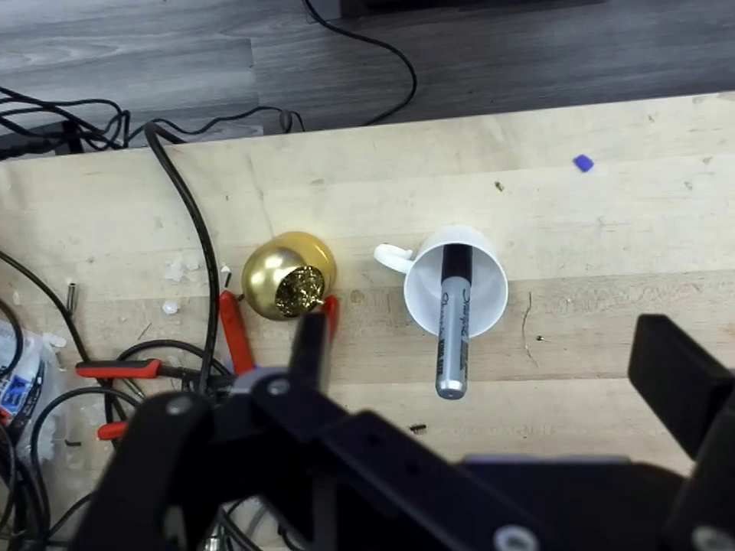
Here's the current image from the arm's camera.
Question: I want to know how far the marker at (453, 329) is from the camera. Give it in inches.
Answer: 15.1

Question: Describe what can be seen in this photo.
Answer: A light wooden work surface holds a white mug with a marker in it, a rounded gold holder with coiled metallic shavings inside, and some red-handled tools. Black cables run along the left side, and small bits of debris are scattered around. Dark gripper parts fill much of the bottom of the view, and a grey wood-look floor shows at the top.

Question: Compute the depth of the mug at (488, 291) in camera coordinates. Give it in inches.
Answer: 16.3

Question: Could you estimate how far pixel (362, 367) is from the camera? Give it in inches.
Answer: 20.2

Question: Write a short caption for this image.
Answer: Robot gripper above a cluttered wooden workbench

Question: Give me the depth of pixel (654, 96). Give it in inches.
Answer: 47.9

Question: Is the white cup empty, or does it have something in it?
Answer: It has something in it: a grey and black marker sticking partly out of its opening.

